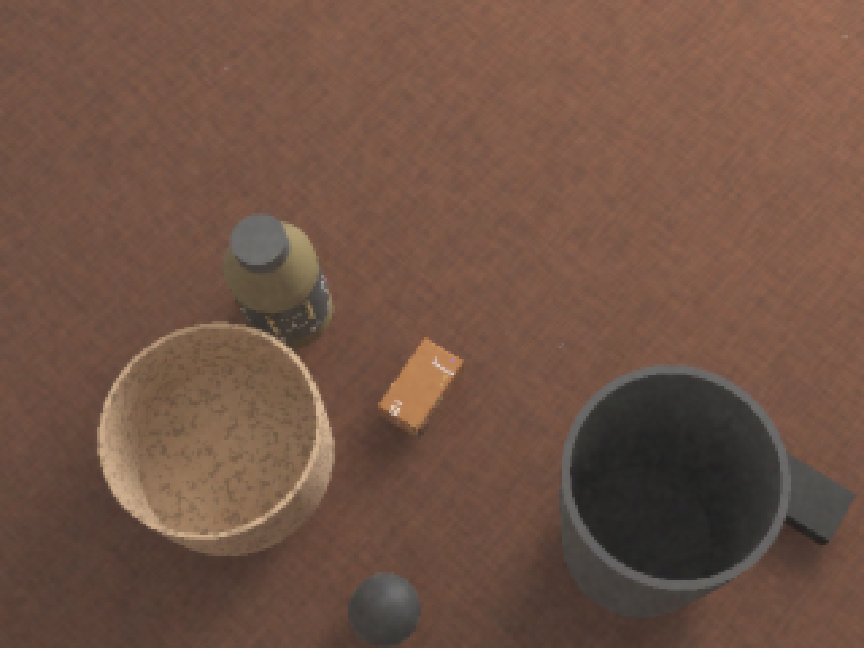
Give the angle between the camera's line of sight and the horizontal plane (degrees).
around 69 deg

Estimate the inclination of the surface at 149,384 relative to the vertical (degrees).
around 2 deg

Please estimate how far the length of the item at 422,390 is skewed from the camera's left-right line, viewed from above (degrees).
around 57 deg

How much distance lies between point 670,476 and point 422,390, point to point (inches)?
around 6.1 inches

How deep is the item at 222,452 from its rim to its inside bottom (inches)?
around 2.5 inches

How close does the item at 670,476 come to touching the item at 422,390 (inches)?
around 3.7 inches

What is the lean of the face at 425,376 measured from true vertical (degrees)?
around 90 deg

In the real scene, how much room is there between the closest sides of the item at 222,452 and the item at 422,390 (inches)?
around 1.2 inches

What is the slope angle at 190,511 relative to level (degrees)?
around 0 deg

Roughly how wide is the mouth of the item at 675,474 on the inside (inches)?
around 3.8 inches

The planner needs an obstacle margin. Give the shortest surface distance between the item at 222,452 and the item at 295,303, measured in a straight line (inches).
around 0.4 inches

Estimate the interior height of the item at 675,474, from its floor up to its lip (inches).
around 6.2 inches

